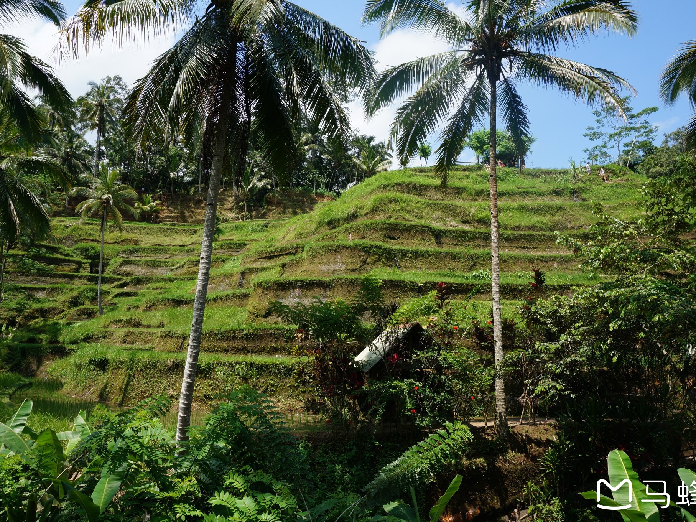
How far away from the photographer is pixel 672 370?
788 centimetres

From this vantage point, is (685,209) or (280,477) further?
(685,209)

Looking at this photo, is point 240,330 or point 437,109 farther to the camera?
point 240,330

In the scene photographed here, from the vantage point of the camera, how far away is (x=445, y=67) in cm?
972

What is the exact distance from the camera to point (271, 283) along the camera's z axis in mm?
16233

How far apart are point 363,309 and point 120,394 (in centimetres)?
1018

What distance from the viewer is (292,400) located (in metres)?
12.7

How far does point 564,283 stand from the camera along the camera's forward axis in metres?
15.8

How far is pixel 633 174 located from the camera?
2757cm

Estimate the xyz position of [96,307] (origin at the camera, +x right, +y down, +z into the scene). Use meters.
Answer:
(-13.34, 2.46, 24.47)

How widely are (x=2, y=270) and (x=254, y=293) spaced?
1342cm

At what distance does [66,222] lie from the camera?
34540 mm

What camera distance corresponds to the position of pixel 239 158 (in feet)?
28.9

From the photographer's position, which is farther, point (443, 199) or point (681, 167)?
point (443, 199)

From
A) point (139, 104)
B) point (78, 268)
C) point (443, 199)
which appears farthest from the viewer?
point (78, 268)

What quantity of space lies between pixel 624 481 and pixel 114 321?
20.6 meters

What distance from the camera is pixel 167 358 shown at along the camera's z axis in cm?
1461

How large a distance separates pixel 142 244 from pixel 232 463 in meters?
33.3

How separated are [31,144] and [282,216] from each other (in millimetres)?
26873

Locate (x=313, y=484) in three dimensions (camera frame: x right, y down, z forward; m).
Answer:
(-0.41, 2.61, 5.37)

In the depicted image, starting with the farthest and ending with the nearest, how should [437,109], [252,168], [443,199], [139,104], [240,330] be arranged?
[252,168] → [443,199] → [240,330] → [437,109] → [139,104]

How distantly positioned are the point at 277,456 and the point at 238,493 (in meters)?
0.78

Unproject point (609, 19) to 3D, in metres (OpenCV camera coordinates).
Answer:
(4.78, -4.40, 8.31)
